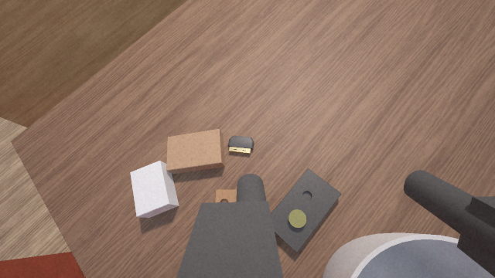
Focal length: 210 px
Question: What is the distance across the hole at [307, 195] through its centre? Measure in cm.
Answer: 1.2 cm

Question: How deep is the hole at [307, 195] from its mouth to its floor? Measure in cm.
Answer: 0.4 cm

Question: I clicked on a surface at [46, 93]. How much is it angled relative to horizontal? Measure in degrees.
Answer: 90 degrees

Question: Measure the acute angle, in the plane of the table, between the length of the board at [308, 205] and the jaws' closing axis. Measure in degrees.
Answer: 47 degrees

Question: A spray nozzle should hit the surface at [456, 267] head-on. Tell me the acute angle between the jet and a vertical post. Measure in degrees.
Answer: 86 degrees

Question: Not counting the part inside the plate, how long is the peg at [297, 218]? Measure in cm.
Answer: 0.7 cm

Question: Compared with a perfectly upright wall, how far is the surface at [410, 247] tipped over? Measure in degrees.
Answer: 9 degrees

